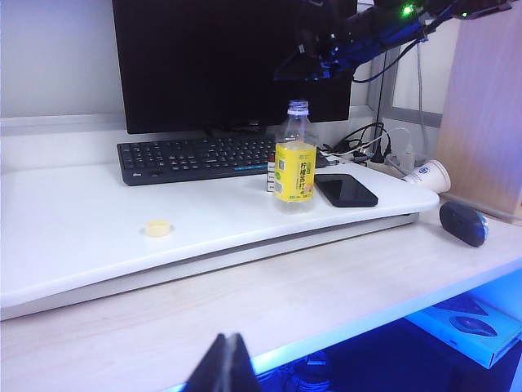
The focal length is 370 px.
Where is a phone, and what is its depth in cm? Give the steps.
Position in the image: (346, 189)
Opposite edges: (320, 190), (369, 190)
Span in the image = 369 − 320 = 49 px
True span ≈ 9.1 cm
Distance from the camera = focal length × true span ÷ span in the image = 370 × 9.1 ÷ 49 = 68.7 cm
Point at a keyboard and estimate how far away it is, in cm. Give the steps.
Position in the image: (196, 158)
Opposite edges: (120, 165), (270, 153)
Span in the image = √((270 − 120)² + (165 − 153)²) = 150 px
True span ≈ 31.4 cm
Distance from the camera = focal length × true span ÷ span in the image = 370 × 31.4 ÷ 150 = 77.5 cm
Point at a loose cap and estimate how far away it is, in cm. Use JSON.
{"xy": [158, 228], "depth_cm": 51.0}
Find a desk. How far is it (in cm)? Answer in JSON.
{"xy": [269, 307], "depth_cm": 46.3}
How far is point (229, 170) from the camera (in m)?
0.763
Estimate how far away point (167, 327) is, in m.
0.421
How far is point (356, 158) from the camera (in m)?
1.016
